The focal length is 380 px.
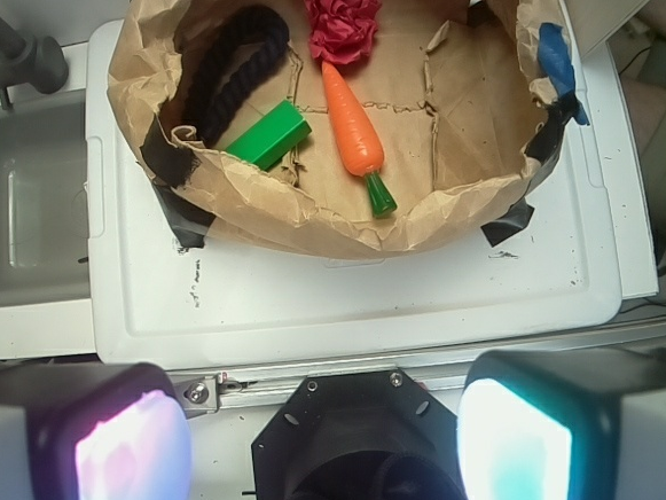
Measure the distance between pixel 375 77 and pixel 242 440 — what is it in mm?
298

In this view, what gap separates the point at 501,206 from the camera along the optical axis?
183 mm

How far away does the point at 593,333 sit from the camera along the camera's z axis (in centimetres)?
28.3

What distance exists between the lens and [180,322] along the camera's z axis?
0.915 ft

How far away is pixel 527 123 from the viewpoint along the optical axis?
0.28 metres

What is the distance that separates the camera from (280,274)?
0.28 meters

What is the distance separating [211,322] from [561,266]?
10.60 inches

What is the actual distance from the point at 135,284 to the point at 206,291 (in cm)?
5.7

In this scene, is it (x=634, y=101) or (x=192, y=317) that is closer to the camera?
(x=192, y=317)

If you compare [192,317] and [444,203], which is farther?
[192,317]

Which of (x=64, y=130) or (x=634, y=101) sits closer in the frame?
(x=64, y=130)

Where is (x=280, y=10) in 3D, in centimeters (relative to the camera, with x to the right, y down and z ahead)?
(-4.1, -18.9, 29.1)

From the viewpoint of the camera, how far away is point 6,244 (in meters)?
0.29

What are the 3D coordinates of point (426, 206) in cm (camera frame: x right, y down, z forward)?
(4.2, -1.9, 17.2)

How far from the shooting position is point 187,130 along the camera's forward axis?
0.17 m

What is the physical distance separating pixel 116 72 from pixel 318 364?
227 millimetres

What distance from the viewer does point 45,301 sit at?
0.29 meters

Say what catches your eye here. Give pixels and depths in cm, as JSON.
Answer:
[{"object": "sink basin", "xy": [30, 225], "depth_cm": 29.6}]
